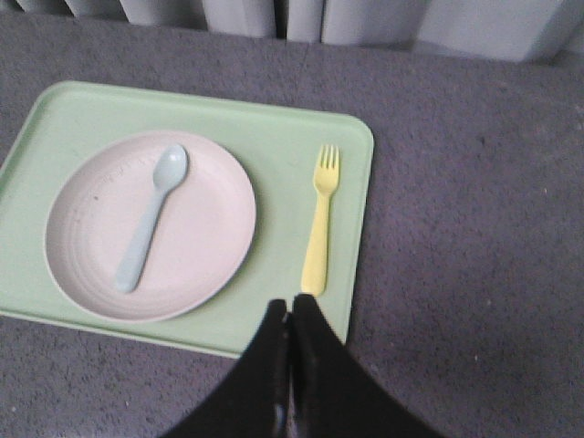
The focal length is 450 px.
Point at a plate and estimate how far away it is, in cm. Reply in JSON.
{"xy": [203, 234], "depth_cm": 43.4}
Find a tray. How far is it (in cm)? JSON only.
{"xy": [78, 118], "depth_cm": 50.2}
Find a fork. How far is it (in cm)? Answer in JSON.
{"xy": [325, 180], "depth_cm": 45.2}
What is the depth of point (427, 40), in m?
0.54
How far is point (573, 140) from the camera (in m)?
0.47
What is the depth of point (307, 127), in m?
0.48
